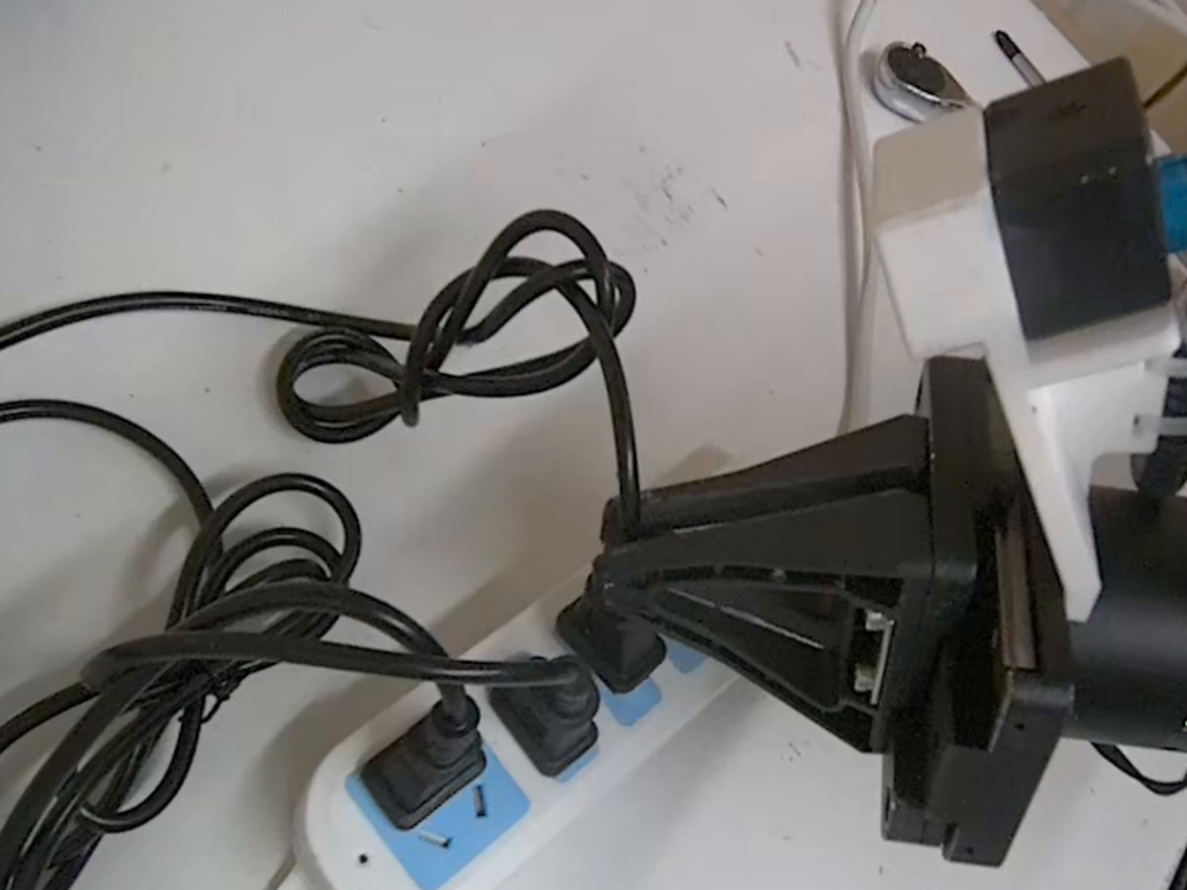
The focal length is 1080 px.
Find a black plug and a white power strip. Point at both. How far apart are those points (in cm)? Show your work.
Black plug: at (423, 766), depth ≈ 27.3 cm
White power strip: at (381, 881), depth ≈ 26.7 cm
Difference across the image ≈ 2.7 cm
Depth difference = 27.3 − 26.7 = 0.6 cm
Total distance = √(difference across the image² + depth difference²) = √(2.7² + 0.6²) = 2.8 cm
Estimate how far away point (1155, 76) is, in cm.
61.4
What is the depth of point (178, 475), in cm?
29.3
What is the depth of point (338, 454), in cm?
31.9
